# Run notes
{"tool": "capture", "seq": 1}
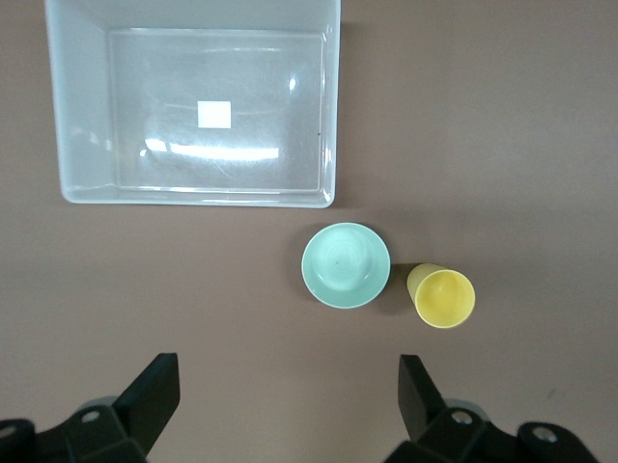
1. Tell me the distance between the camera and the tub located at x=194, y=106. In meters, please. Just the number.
0.513
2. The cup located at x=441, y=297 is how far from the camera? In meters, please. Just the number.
0.519
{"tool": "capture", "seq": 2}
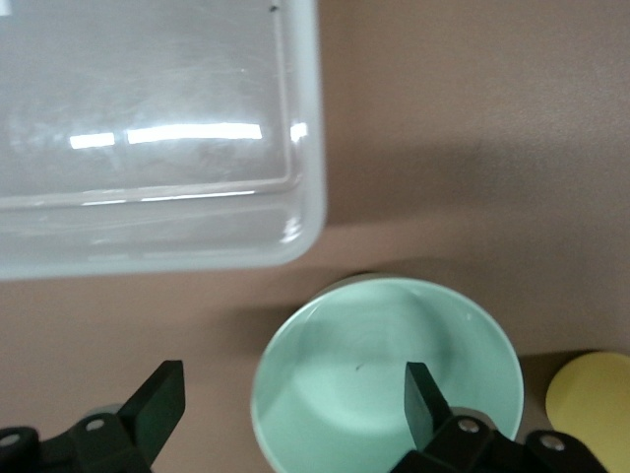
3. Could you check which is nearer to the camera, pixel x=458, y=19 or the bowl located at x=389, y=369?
pixel x=458, y=19
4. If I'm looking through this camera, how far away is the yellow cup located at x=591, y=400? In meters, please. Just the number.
0.190
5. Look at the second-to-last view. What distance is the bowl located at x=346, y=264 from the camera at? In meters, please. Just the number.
0.548
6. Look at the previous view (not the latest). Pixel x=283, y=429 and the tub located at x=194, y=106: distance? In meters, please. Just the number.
0.506
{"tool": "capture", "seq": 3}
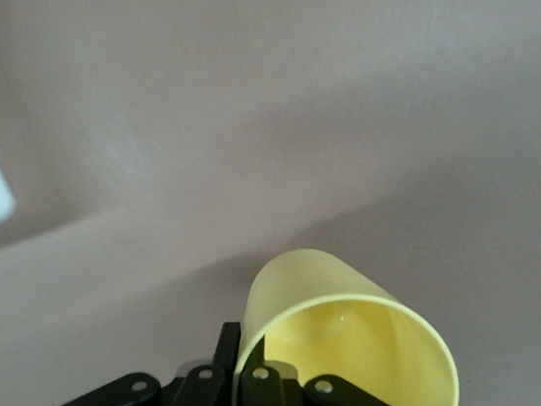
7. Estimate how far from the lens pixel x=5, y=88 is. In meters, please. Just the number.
0.220
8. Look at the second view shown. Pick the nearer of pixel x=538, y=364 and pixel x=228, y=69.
pixel x=228, y=69
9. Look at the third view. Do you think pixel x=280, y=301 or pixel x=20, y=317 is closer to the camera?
pixel x=280, y=301
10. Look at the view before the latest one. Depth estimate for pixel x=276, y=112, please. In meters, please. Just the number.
0.182
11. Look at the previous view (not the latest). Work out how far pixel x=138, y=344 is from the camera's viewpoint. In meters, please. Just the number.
0.208
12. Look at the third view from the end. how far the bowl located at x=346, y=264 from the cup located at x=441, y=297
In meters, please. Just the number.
0.141
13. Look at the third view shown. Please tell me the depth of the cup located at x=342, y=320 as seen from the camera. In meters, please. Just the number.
0.219
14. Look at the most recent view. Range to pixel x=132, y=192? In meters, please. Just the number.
0.235
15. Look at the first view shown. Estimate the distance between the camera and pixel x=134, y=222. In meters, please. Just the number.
0.539
